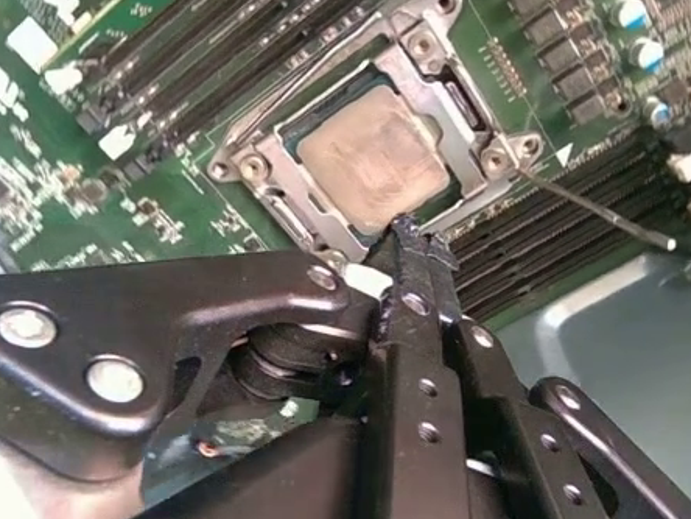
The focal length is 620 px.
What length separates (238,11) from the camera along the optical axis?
196 mm

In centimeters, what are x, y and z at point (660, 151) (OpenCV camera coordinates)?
(10.5, -3.6, 20.4)

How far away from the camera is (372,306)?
0.12 meters

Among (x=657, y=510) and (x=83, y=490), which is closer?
(x=83, y=490)

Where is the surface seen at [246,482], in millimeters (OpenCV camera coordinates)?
(-11, 25, 69)

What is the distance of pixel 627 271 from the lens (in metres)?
0.24

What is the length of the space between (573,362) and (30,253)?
8.35 inches

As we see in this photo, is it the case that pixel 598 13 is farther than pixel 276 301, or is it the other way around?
pixel 598 13

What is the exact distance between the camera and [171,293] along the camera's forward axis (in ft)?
0.29

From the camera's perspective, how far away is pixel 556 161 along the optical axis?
0.22 m

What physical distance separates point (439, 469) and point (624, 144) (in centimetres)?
17.6

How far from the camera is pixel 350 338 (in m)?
0.11

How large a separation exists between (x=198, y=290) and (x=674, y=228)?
0.655 feet

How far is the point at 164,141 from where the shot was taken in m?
0.21

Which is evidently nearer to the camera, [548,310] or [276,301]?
[276,301]

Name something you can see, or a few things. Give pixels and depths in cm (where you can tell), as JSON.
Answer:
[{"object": "thin locking lever", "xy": [604, 214]}, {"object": "silvery cpu cover", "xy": [470, 119], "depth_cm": 20.7}]

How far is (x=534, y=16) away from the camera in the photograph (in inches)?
7.63

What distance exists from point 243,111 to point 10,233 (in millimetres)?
106
